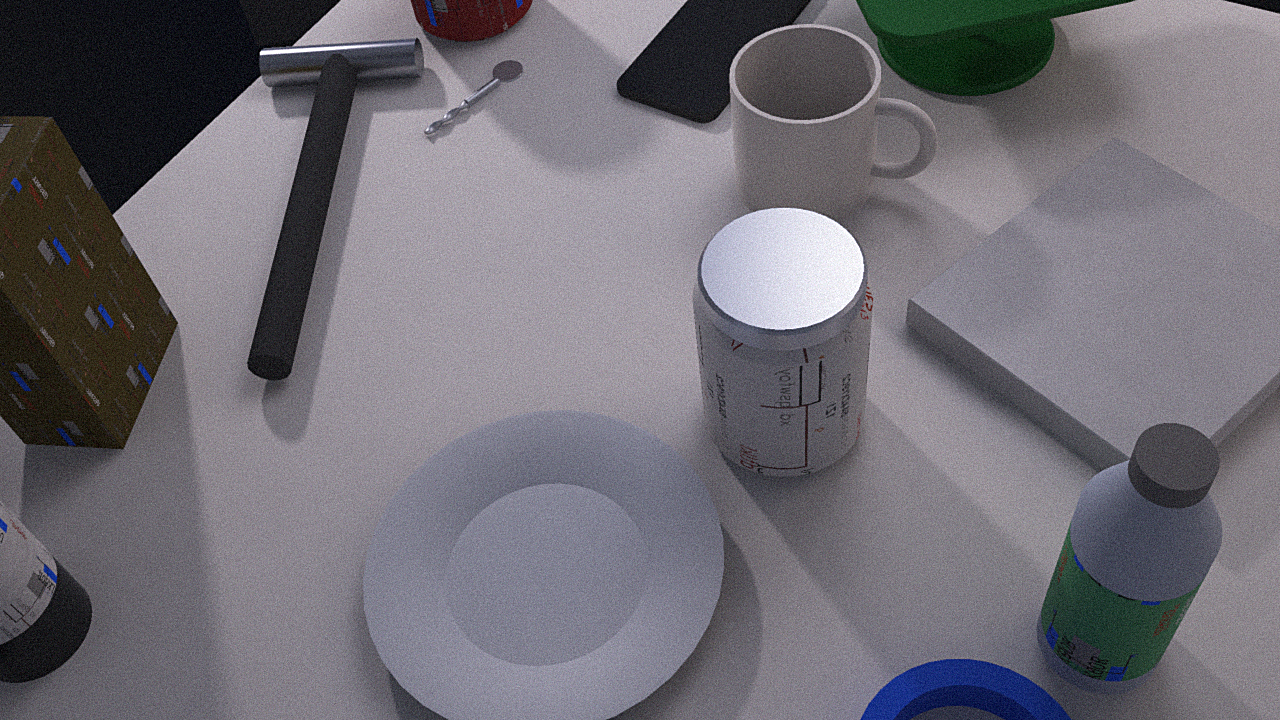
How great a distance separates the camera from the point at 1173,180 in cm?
74.1

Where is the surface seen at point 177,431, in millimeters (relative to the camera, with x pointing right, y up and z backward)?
(-264, -41, -728)

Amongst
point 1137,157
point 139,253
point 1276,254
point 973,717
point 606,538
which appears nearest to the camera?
point 973,717

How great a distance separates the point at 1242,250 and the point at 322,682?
54.2 centimetres

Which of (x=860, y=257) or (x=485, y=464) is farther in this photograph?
(x=485, y=464)

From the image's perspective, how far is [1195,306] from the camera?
685mm

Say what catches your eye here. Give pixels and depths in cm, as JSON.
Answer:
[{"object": "plate", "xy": [543, 570], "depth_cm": 64.7}]

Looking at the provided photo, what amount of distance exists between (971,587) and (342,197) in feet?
1.532

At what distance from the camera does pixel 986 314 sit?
69.5cm

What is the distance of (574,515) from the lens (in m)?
0.664

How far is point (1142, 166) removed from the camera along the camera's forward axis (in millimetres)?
750

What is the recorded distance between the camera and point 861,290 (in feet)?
1.922

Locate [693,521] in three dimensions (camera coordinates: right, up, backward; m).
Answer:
(0.027, -0.082, -0.644)

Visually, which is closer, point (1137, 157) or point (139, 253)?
point (1137, 157)

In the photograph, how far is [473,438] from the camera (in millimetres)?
686

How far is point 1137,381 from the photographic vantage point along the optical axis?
0.659 metres

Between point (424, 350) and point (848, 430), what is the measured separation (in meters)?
0.255

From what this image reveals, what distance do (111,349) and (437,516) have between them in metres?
0.211
